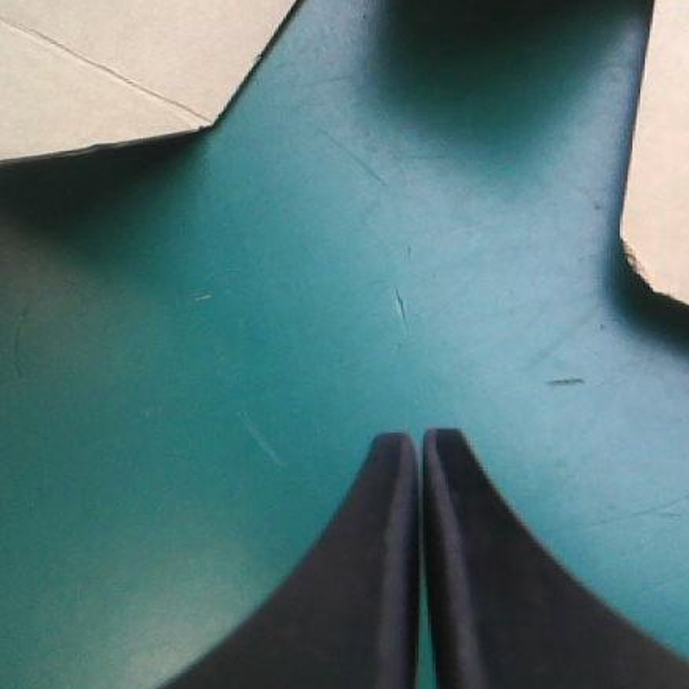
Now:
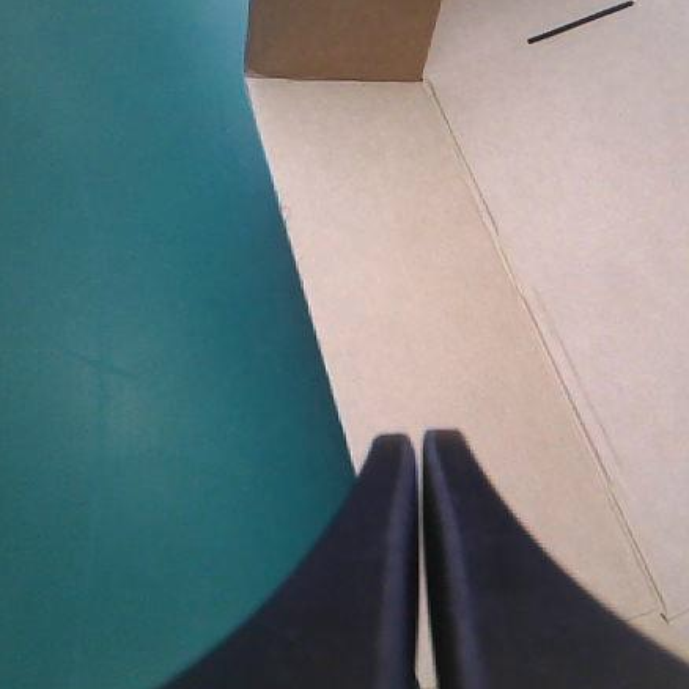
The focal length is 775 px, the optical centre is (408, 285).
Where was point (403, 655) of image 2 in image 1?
on the gripper
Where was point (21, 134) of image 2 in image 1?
out of view
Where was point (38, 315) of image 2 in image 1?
out of view
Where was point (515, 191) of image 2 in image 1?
out of view
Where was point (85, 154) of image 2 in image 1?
out of view
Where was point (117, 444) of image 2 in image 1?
out of view
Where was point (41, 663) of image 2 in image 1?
out of view
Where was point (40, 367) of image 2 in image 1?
out of view
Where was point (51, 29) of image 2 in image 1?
out of view
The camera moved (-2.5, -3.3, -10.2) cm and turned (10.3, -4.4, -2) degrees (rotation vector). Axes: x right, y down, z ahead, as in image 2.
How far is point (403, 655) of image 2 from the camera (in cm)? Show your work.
In image 1: it moves with the camera, so can't triangulate
Depth by eye ≈ 6.5 cm
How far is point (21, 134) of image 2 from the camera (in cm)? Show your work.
In image 1: out of view, so can't triangulate
Depth by eye ≈ 46.5 cm
